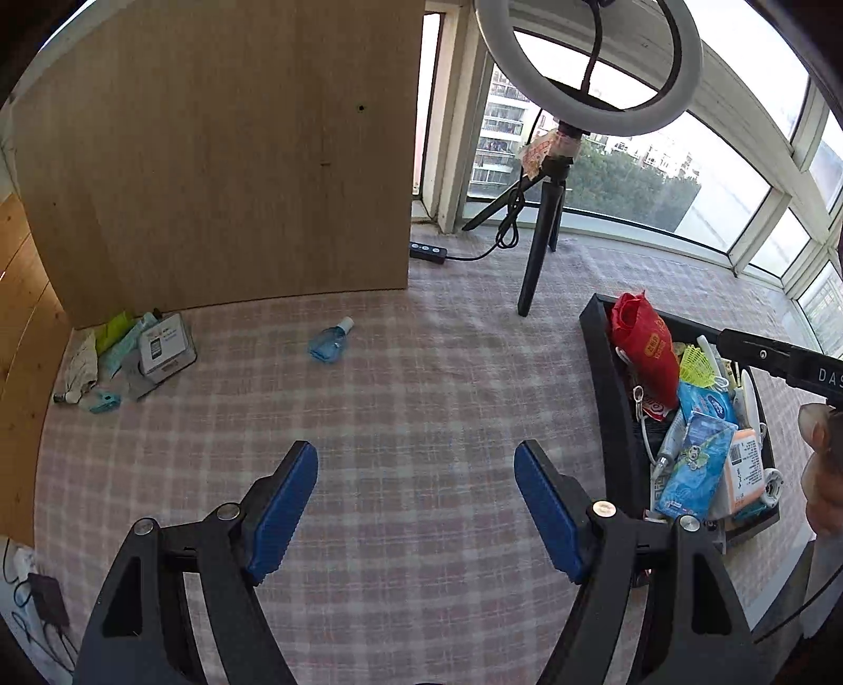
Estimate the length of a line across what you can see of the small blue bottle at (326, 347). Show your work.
True size ≈ 5.0 cm
Opposite edges: (312, 358), (351, 329)
Size in pixels = √((351 − 312)² + (358 − 329)²) = 49 px
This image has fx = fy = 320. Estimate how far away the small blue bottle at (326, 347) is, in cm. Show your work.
Distance = focal length × true size / size in pixels = 320 × 5.0 / 49 = 32.7 cm
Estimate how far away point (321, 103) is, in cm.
20.1
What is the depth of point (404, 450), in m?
0.279
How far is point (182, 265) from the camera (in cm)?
27.7
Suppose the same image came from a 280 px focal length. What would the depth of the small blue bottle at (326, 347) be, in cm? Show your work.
Distance = focal length × true size / size in pixels = 280 × 5.0 / 49 = 28.6 cm
